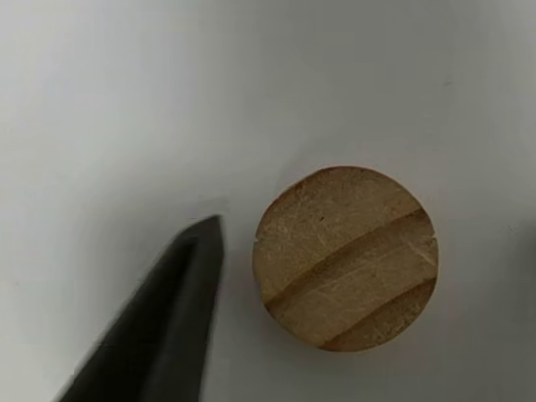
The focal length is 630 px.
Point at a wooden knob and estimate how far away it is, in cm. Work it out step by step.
Position in the image: (346, 251)
Endpoints: (281, 323), (411, 193)
Apparent size = sqrt((411 - 281)**2 + (323 - 193)**2) = 184 px
Real size ~ 3.4 cm
Distance = focal length * real size / apparent size = 630 * 3.4 / 184 = 11.6 cm
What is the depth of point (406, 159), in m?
0.137
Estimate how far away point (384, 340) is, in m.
0.117
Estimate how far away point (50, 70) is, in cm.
14.3
